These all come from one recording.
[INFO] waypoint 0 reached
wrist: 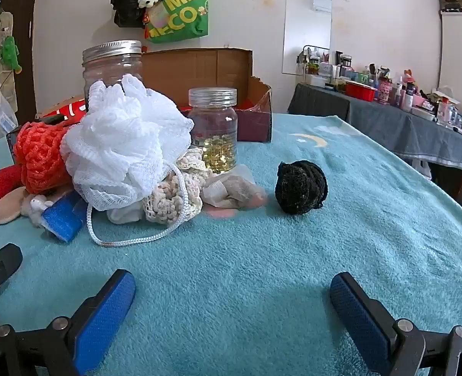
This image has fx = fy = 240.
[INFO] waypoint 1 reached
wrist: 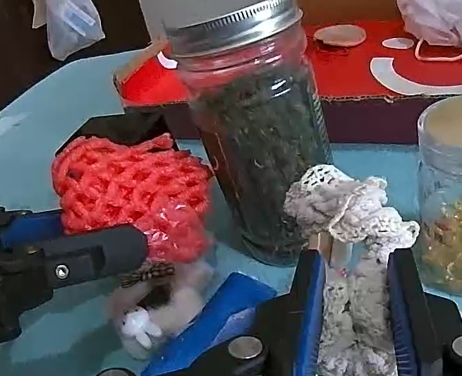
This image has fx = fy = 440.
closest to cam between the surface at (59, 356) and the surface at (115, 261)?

the surface at (115, 261)

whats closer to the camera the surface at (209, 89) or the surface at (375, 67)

the surface at (209, 89)

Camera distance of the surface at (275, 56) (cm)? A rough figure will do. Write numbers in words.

sixteen centimetres

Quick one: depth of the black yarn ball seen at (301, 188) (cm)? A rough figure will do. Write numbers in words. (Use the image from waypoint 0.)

fifteen centimetres

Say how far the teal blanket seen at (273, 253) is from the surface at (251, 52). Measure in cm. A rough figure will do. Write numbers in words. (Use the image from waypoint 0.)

forty-six centimetres

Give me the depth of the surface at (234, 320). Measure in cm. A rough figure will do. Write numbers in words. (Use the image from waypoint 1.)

eighteen centimetres

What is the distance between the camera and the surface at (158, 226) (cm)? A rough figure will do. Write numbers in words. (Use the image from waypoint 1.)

eighteen centimetres

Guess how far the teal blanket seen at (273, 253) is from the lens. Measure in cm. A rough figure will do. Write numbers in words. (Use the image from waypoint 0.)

thirteen centimetres

